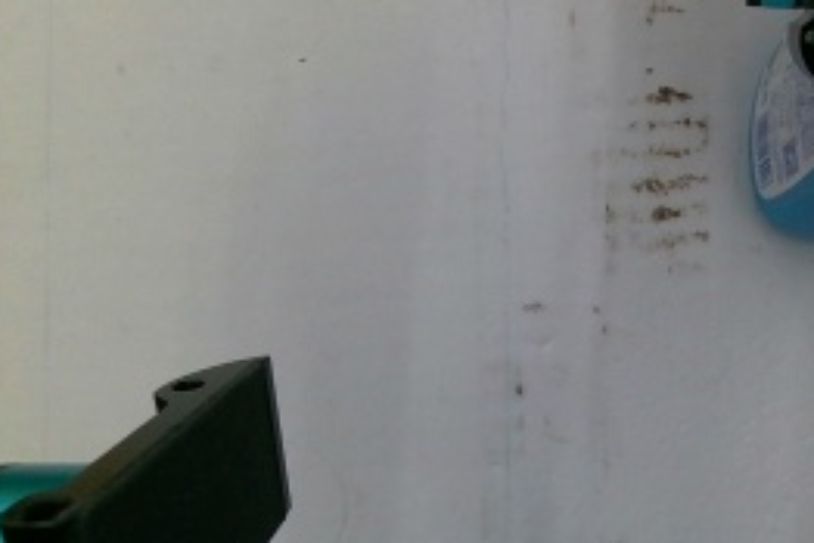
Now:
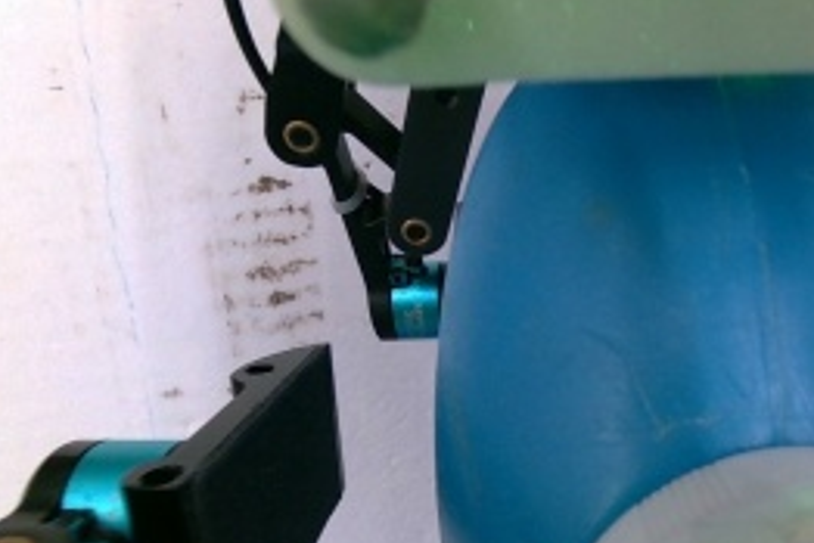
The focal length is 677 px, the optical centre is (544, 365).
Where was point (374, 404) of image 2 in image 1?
[750, 341]
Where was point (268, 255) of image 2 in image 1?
[658, 168]
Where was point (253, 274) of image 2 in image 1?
[639, 186]
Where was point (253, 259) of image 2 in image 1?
[641, 170]
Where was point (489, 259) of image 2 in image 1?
moved
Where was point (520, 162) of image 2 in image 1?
moved
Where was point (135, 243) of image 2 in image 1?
[522, 145]
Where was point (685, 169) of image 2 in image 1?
out of view
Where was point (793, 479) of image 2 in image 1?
out of view
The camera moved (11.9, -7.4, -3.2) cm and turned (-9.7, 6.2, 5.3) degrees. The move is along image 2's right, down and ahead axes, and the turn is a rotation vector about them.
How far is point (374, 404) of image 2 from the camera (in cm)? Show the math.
Same point in image 1: (750, 341)
Lens distortion: small
Without the rotation = (750, 341) rotated by (9.7, -6.2, -5.3) degrees = (667, 211)
Parallax in x = 667 − 374 = 293 px
Pixels from centre = 667 − 544 = 123 px
Depth = (focal length × move right − pixels from centre × move ahead) / parallax = (677 × 11.9 − 123 × (-3.2)) / 293 = (8056.3 − (-393.6)) / 293 = 8449.9 / 293 = 28.8 cm
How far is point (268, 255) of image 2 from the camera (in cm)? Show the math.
Same point in image 1: (658, 168)
Lens distortion: small
Without the rotation = (658, 168) rotated by (9.7, -6.2, -5.3) degrees = (564, 32)
Parallax in x = 564 − 268 = 296 px
Pixels from centre = 564 − 544 = 20 px
Depth = (focal length × move right − pixels from centre × move ahead) / parallax = (677 × 11.9 − 20 × (-3.2)) / 296 = (8056.3 − (-64)) / 296 = 8120.3 / 296 = 27.4 cm
